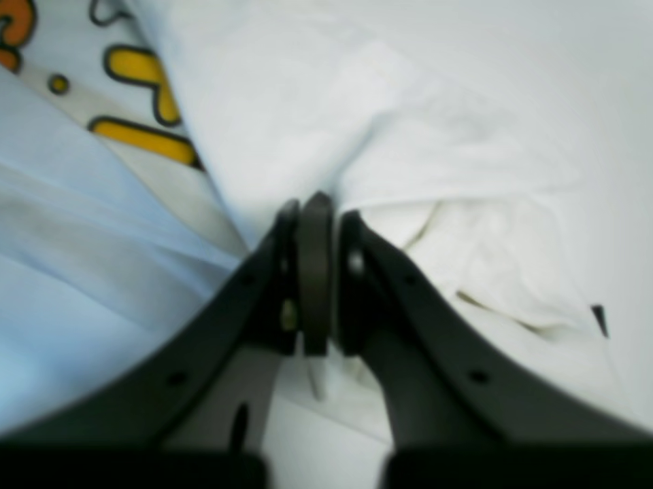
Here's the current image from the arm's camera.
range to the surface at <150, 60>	20.7 centimetres
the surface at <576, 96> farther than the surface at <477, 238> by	3.7 centimetres
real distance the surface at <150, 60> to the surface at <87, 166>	6.8 centimetres
